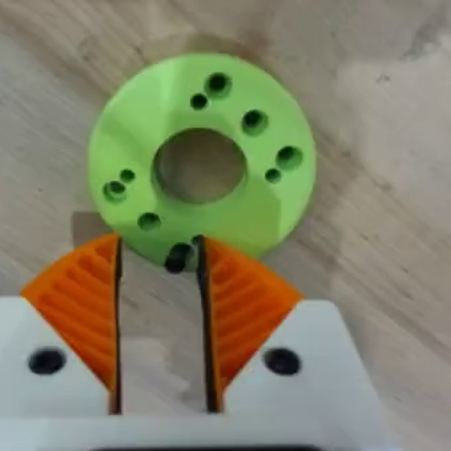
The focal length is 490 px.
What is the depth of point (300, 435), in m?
0.096
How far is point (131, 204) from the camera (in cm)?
19.3
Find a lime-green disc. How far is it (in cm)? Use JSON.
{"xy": [202, 91], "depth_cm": 17.3}
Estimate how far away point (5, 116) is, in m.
0.203
